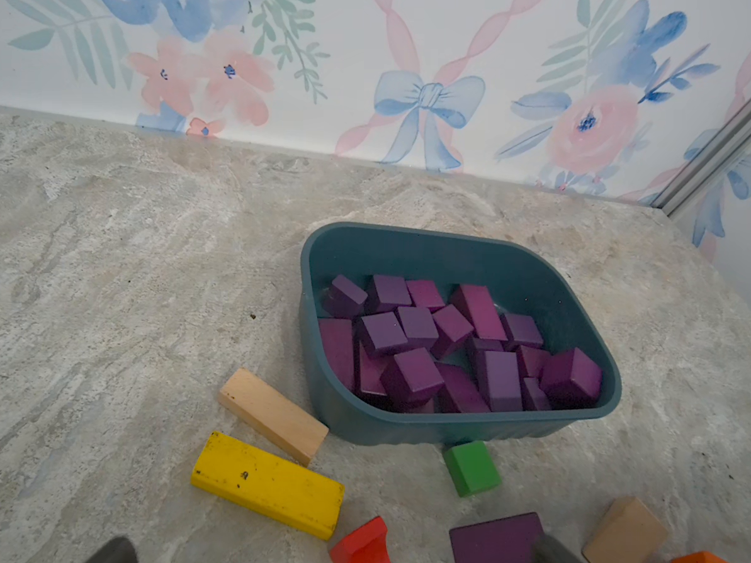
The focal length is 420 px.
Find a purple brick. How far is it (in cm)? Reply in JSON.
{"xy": [492, 548], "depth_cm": 26.0}
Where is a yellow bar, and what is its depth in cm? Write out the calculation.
Location: (245, 474)
Opposite edges: (199, 456), (339, 514)
Size in pixels = √((339 - 199)² + (514 - 456)²) = 152 px
True size ≈ 8.9 cm
Distance from the camera = focal length × true size / size in pixels = 420 × 8.9 / 152 = 24.6 cm
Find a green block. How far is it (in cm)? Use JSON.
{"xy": [467, 458], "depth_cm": 30.2}
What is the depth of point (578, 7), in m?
0.47
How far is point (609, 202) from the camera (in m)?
0.65
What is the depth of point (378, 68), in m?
0.48
